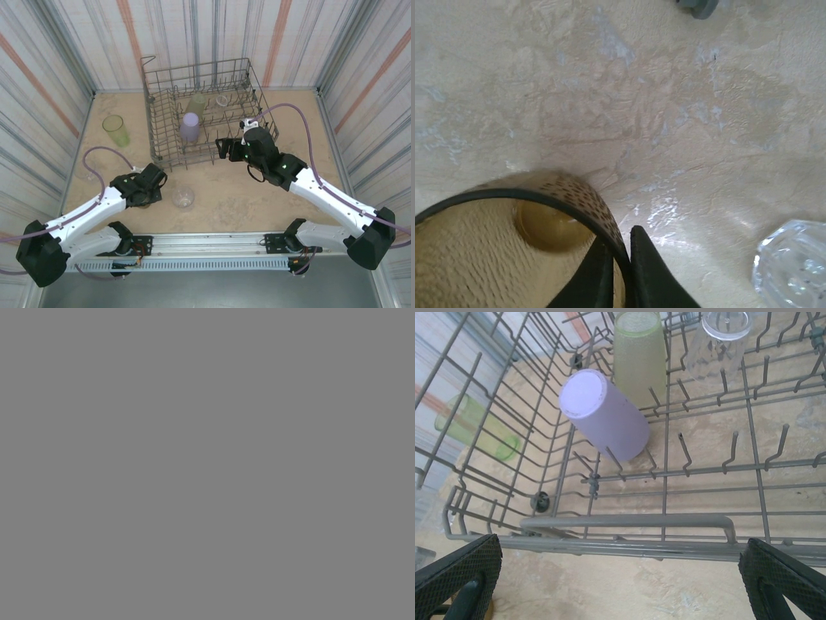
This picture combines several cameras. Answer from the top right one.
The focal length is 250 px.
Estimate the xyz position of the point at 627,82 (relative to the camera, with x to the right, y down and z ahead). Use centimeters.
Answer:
(0.6, -3.9, 14.0)

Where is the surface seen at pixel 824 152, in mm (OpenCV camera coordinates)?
(124, 0, 149)

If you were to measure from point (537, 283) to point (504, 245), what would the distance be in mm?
25

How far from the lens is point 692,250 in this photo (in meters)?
0.152

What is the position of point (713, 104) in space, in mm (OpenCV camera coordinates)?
(55, -27, 143)

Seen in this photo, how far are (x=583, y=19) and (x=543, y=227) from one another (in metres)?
0.117

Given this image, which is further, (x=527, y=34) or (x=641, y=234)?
(x=527, y=34)

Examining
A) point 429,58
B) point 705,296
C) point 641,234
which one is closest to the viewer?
point 641,234

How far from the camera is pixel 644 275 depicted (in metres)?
0.060

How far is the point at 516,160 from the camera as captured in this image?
0.465 feet

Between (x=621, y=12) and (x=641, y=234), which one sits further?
(x=621, y=12)

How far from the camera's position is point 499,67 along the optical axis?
0.446 feet

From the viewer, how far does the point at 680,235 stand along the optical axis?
151mm

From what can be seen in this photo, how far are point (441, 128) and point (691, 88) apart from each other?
0.141 meters

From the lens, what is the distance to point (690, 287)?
0.507 ft

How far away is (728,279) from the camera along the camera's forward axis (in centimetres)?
15.5

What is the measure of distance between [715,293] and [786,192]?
77mm

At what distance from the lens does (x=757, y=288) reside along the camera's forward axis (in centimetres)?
15.6

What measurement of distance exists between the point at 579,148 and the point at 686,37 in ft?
0.282

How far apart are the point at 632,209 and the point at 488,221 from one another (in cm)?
7.6

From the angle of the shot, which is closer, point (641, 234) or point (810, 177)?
point (641, 234)

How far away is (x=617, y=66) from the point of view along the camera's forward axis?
139 millimetres

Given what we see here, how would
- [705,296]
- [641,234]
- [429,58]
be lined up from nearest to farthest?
[641,234] → [429,58] → [705,296]
